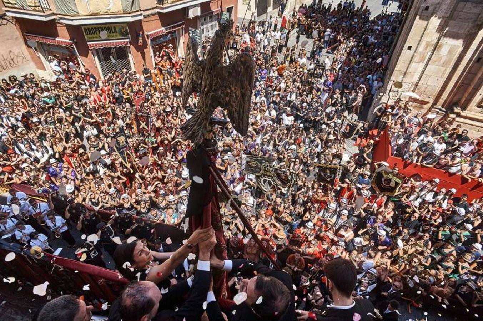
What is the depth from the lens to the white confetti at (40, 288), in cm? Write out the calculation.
Edges: (32, 288), (47, 288)
True size across the line of sight ≈ 23.5 cm
Apparent size = 47 - 32 = 15 px
Focal length ≈ 250 px
Depth = focal length * true size / apparent size = 250 * 23.5 / 15 = 391.7 cm
